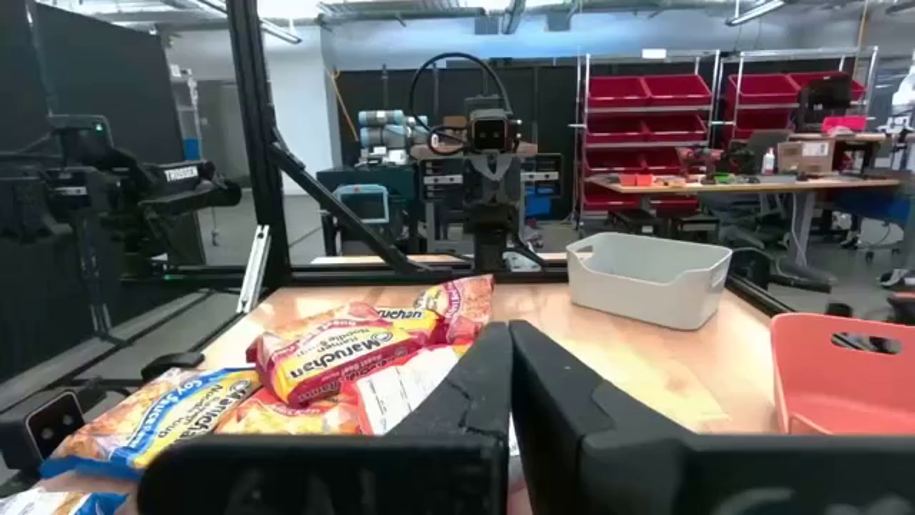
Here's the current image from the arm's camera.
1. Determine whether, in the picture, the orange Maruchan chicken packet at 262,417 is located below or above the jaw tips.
Below.
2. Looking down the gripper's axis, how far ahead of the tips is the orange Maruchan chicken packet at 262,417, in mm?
202 millimetres.
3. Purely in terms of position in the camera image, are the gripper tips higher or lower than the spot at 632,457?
Higher.
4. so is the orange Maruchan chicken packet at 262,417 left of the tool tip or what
Yes.
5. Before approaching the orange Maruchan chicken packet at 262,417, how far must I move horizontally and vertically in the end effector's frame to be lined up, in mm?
Left 167 millimetres and down 186 millimetres.
